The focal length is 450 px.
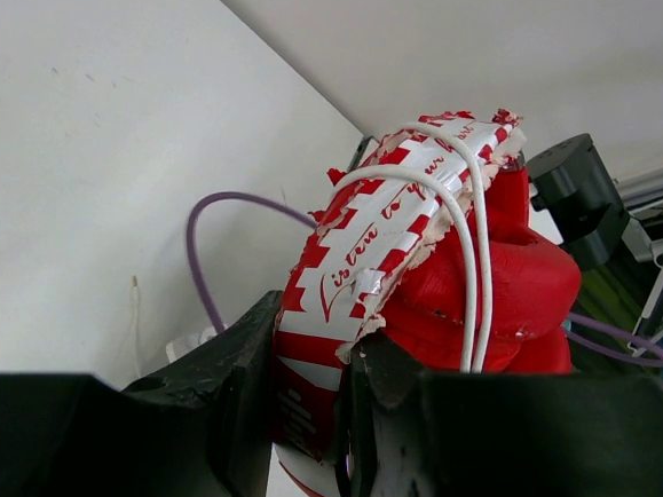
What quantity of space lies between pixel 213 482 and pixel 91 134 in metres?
0.580

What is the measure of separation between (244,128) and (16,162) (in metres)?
0.302

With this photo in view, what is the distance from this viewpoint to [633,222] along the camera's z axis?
0.774 metres

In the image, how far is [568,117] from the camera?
26.00 inches

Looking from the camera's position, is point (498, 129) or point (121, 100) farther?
point (121, 100)

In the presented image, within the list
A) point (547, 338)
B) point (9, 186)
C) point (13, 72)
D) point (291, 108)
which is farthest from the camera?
point (291, 108)

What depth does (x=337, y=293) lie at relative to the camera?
0.349 ft

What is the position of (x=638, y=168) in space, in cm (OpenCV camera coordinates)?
(46.7, -12.1, 67.9)

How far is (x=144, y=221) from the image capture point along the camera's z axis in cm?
55.7

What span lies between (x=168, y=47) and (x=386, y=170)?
0.637m

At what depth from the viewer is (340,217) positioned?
11.6cm

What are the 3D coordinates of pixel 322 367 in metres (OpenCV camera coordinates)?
(-0.002, 0.028, 0.106)

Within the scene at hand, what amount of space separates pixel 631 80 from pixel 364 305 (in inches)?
26.04

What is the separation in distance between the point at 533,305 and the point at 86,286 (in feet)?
1.625

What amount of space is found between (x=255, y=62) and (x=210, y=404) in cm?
75.2

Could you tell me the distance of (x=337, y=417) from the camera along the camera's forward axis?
106 millimetres

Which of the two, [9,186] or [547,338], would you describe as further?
[9,186]

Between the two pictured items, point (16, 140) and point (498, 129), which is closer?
point (498, 129)

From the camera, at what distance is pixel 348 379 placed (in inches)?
4.12

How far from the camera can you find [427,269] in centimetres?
12.5

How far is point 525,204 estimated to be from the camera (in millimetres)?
167

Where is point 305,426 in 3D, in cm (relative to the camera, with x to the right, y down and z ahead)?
(-0.7, 4.5, 11.2)

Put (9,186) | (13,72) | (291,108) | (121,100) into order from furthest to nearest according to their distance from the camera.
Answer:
(291,108) → (121,100) → (13,72) → (9,186)
